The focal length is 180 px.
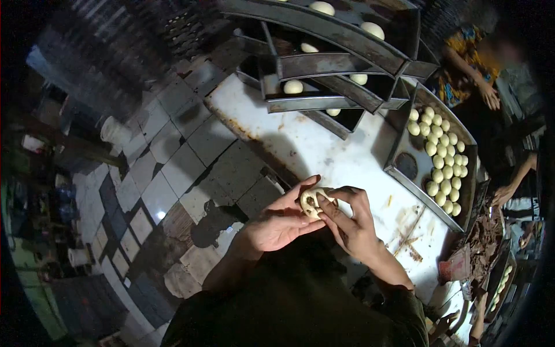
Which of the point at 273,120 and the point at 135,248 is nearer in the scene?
the point at 273,120

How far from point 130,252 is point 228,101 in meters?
1.93

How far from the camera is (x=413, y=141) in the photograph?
0.47 m

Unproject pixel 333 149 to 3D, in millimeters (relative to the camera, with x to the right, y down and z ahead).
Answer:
(159, -74, 488)

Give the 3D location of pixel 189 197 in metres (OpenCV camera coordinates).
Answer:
(-0.749, 0.181, 1.408)

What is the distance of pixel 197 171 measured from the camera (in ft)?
4.68

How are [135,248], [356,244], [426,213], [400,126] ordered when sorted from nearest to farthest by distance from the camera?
[356,244]
[426,213]
[400,126]
[135,248]

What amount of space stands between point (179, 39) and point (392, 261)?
2.65 m

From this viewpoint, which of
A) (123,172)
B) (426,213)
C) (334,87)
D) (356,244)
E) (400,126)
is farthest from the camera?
(123,172)

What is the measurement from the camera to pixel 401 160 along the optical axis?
470 millimetres

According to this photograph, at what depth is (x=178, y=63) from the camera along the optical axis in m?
1.68

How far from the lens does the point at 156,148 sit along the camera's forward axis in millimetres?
1521

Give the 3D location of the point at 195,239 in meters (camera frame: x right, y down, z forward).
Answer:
(-0.686, 0.537, 1.344)

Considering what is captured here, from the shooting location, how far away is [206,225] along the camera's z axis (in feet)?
4.49

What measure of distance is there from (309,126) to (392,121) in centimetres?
29.8

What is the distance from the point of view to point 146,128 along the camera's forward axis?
159.5cm

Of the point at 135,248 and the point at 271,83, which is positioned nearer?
the point at 271,83

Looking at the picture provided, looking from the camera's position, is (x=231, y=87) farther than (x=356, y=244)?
Yes

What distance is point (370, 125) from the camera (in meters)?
0.50

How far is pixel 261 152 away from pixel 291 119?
13.3cm

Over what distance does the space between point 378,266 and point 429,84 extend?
3.544ft

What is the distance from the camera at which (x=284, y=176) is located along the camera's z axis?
500mm

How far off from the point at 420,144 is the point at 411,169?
0.10 metres
